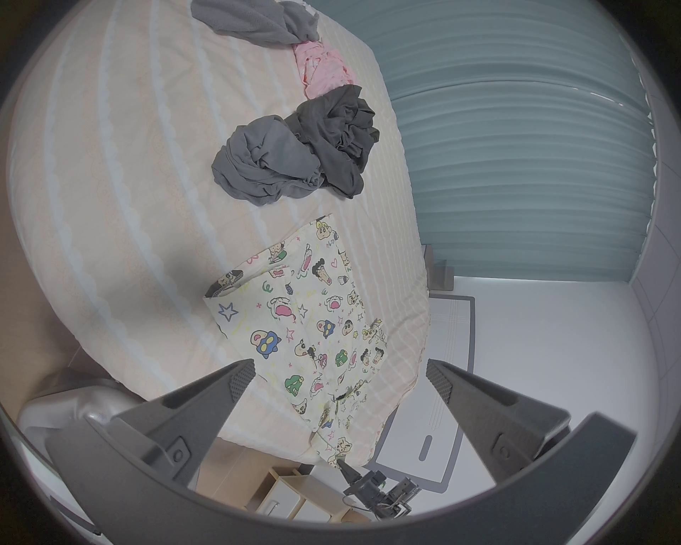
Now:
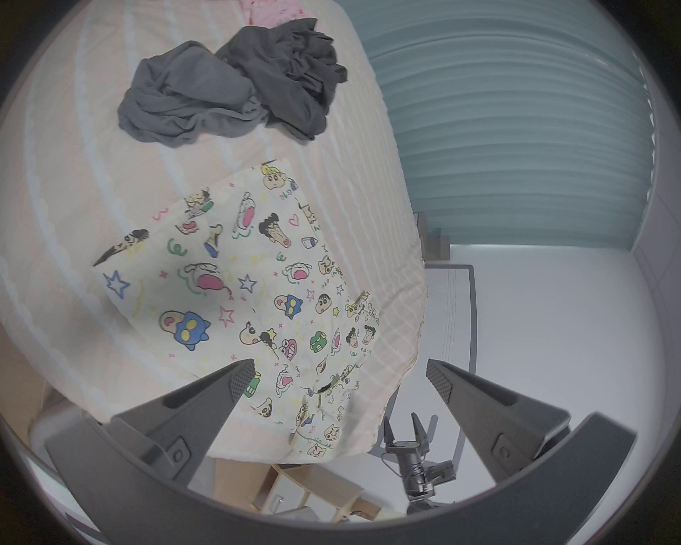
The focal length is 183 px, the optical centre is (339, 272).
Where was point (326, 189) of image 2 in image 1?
[356, 235]
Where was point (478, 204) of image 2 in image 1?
[482, 239]
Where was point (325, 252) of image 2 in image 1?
[352, 287]
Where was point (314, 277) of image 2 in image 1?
[344, 307]
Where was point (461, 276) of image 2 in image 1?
[463, 307]
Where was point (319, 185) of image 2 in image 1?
[351, 233]
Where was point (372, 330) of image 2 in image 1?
[381, 352]
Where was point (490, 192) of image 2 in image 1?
[493, 229]
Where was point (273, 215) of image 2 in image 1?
[321, 260]
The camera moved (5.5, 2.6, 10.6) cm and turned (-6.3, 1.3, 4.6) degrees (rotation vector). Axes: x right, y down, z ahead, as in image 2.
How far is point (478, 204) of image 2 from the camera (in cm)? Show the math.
Same point in image 1: (482, 239)
Lens distortion: too large to triangulate
Depth ≈ 125.5 cm
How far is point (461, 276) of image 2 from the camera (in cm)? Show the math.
Same point in image 1: (463, 307)
Lens distortion: too large to triangulate
Depth ≈ 135.8 cm
